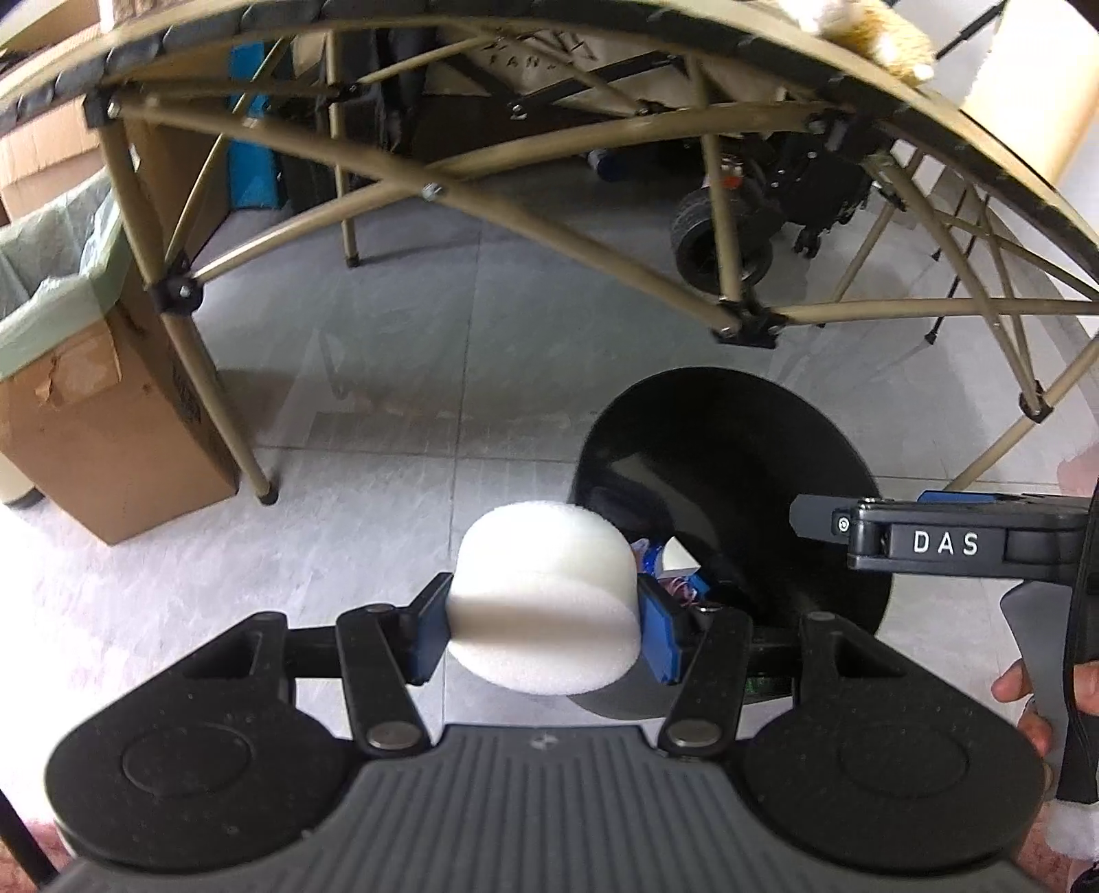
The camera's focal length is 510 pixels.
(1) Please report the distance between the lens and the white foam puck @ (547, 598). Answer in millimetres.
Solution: 123 mm
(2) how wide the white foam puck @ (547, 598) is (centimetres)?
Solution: 4.9 cm
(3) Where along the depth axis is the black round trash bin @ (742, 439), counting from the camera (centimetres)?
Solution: 38.3 cm
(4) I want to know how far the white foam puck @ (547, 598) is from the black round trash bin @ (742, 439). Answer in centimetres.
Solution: 30.6 cm
